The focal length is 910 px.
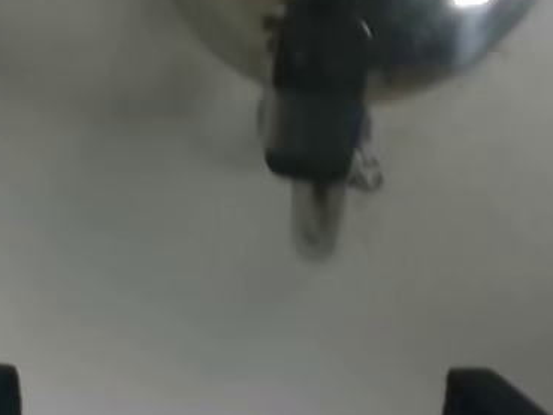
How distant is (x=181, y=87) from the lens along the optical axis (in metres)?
0.273

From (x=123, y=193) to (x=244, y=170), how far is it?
0.130ft

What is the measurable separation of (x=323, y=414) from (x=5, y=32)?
157mm

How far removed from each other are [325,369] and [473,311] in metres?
0.049

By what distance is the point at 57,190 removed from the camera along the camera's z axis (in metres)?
0.286

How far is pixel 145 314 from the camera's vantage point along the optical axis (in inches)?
11.58

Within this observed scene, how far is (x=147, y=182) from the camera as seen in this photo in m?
0.282

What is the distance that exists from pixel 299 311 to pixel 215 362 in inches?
1.30

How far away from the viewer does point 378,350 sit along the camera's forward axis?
11.32 inches

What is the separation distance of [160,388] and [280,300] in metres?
0.051

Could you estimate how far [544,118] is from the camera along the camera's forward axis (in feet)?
0.864

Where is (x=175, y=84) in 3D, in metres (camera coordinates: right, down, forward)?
(-0.030, -0.037, 0.273)

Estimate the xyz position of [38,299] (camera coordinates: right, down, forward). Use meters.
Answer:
(-0.079, 0.030, 0.297)

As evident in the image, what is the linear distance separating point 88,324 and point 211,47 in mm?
101

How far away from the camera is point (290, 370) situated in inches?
11.55

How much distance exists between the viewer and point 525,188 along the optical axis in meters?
0.269

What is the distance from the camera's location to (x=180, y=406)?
0.301m

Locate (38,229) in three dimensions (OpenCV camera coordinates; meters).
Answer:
(-0.077, 0.007, 0.290)
